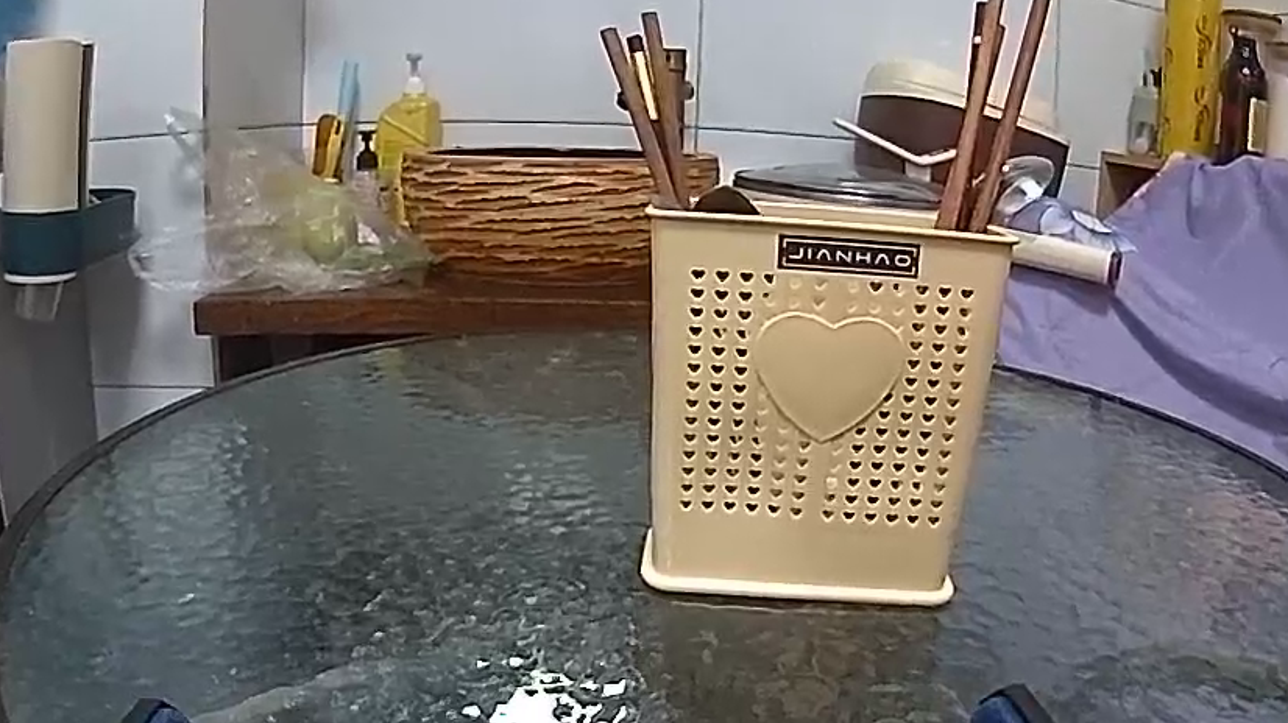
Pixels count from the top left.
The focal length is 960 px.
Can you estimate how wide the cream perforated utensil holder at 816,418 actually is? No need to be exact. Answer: 130 mm
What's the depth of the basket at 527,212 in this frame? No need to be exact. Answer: 995 mm
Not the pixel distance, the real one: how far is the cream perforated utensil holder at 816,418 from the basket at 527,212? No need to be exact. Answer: 688 mm
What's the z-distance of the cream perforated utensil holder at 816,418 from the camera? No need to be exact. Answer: 361 mm
